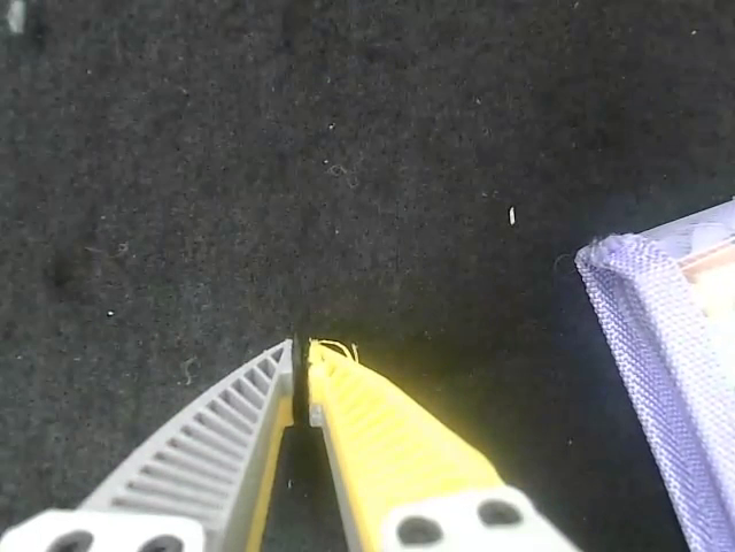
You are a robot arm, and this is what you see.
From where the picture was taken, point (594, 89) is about 15.8 centimetres away.
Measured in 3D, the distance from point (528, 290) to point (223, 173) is 9.8 centimetres.
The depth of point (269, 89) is 15.8 centimetres.
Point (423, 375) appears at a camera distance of 15.3 centimetres.
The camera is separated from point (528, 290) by 15.5 centimetres.
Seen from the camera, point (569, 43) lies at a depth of 15.8 centimetres.
